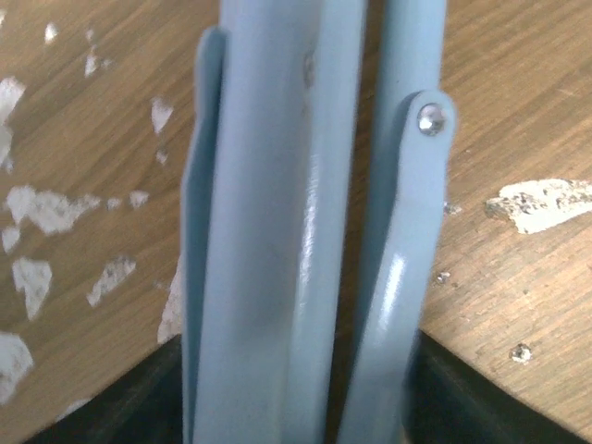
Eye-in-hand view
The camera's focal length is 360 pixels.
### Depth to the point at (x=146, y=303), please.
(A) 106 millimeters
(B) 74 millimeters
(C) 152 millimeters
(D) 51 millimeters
(A)

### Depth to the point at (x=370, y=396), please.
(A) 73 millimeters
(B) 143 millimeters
(A)

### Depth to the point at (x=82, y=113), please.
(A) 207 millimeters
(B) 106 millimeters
(B)

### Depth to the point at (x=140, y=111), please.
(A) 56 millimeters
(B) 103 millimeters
(B)

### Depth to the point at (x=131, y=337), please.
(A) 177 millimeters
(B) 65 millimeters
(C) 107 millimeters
(C)

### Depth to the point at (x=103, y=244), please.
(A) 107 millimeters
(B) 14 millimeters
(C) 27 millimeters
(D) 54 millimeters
(A)

